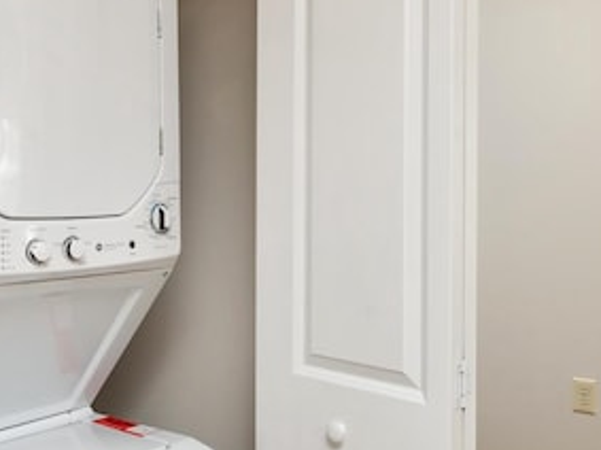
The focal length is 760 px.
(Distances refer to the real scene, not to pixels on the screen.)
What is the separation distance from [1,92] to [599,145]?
2.33 metres

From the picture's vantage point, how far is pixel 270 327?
1.60 m

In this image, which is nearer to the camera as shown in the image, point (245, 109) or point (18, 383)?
point (18, 383)

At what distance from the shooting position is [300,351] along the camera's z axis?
1561 millimetres

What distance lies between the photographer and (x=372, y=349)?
4.73 feet

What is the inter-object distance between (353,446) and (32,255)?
701 millimetres

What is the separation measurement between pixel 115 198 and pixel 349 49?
21.0 inches

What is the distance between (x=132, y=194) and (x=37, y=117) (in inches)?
10.8

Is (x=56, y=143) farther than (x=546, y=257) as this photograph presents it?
No

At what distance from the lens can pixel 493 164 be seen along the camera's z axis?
125 inches

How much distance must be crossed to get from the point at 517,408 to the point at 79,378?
2.05 metres

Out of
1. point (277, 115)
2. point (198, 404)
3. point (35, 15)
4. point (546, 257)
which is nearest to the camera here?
point (35, 15)

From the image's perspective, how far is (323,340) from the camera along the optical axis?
1.52 meters

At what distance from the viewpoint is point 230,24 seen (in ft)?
5.91

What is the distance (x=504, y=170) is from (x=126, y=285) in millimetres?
2013

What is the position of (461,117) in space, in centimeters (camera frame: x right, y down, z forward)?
(28, -19, 136)

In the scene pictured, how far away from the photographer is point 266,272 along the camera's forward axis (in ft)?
5.29

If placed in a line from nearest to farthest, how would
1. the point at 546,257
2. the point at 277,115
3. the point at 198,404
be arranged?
the point at 277,115, the point at 198,404, the point at 546,257

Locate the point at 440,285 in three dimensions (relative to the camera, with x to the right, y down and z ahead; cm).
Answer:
(24, 11, 136)

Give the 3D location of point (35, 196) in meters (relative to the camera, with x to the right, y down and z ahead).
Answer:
(-0.47, -0.05, 1.29)

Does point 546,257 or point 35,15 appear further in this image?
point 546,257

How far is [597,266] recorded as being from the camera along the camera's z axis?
2955mm

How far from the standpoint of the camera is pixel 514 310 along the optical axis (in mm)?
3136
